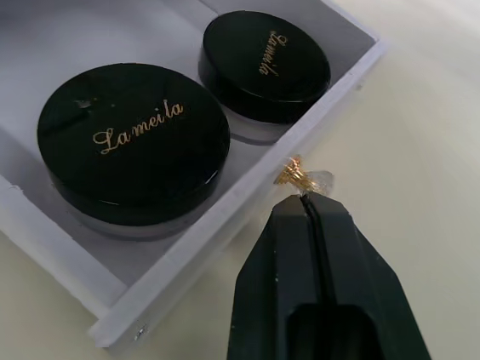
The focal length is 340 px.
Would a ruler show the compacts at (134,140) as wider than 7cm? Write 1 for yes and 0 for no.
0
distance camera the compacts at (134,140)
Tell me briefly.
Measured from the camera, the compacts at (134,140) is 9.5cm away.
